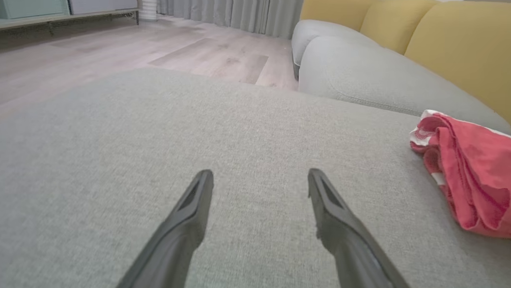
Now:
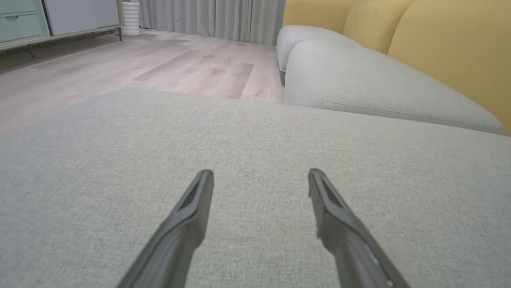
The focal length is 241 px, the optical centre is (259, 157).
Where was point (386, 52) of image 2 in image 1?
[403, 52]
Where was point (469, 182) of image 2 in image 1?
hidden
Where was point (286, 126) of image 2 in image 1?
[306, 111]
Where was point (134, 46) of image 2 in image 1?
[151, 30]
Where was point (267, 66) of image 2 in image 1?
[281, 60]
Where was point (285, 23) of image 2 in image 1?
[302, 17]
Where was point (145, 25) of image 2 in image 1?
[162, 11]
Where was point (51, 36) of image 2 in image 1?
[70, 15]
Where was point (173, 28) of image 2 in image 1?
[189, 15]
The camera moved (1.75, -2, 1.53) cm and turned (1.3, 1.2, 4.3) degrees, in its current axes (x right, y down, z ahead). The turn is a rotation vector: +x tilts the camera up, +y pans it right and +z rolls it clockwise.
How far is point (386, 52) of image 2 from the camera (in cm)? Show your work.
In image 1: (403, 52)
Lens distortion: small
Without the rotation = (403, 52) rotated by (-1.3, -1.2, -4.3) degrees = (387, 50)
Parallax in y = 50 - 52 = -2 px, too small to triangulate
Depth ~ 155.2 cm
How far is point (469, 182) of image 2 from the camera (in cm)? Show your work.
In image 1: hidden, so can't triangulate
Depth ~ 25.9 cm
